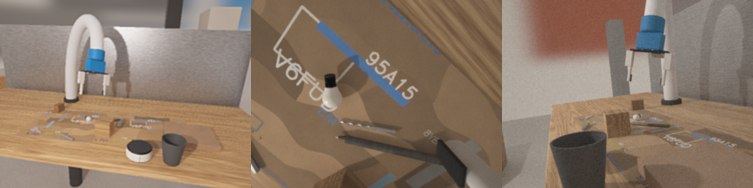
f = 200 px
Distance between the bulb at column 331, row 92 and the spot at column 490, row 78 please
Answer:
The bulb at column 331, row 92 and the spot at column 490, row 78 sit about 14.7 cm from each other.
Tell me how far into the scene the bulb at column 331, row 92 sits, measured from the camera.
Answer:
The bulb at column 331, row 92 has a depth from the camera of 19.7 cm.
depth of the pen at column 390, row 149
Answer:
Relative to the camera, the pen at column 390, row 149 sits at a depth of 22.6 cm.
